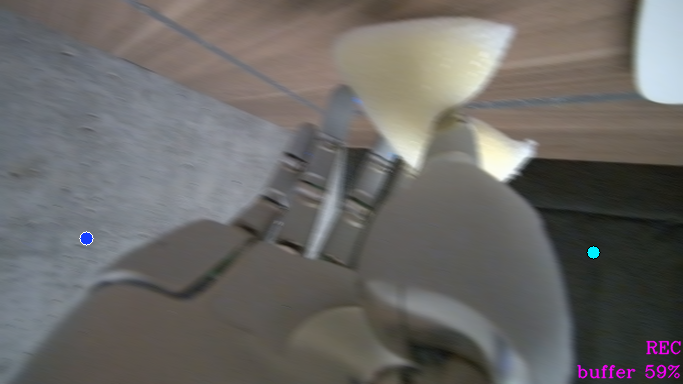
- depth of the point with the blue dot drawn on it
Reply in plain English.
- 39.6 centimetres from the camera.
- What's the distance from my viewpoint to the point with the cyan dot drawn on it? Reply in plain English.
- Around 40.7 centimetres.
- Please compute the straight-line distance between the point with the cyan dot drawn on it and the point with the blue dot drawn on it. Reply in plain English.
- They're about 83.9 centimetres apart.
